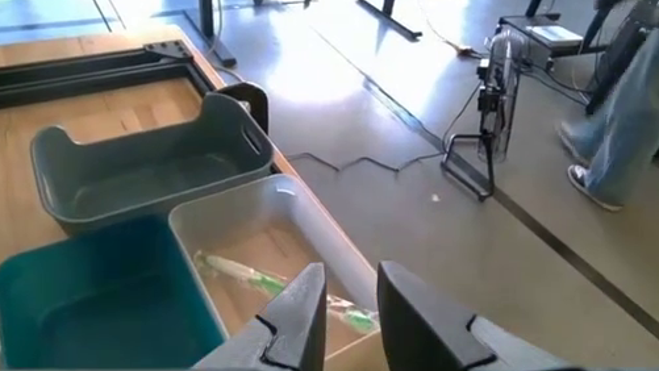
1. The grey bin near (145, 171), left of the hand or right of it?
left
2. Lining up with the teal bin near (104, 303) — what's the left/right and up/down move for the gripper? (in mm) No need to be exact. Leave out the unit. Count right and down as positive.
(-196, 155)
3. Which direction, left or right, aligns the end effector with the white bin near (268, 263)?
left
4. Given the gripper's current pointing direction, how far ahead of the fingertips is the white bin near (268, 263)? (in mm) No need to be exact. Leave out the unit.
272
5. If the end effector travels 90 mm straight along where it's pointed, does it stop short of the teal bin near (104, 303)? (yes/no)
yes
6. How far away along the pointing direction is the grey bin near (145, 171) from the gripper fingertips? (in mm) No need to be exact. Leave out the unit.
366
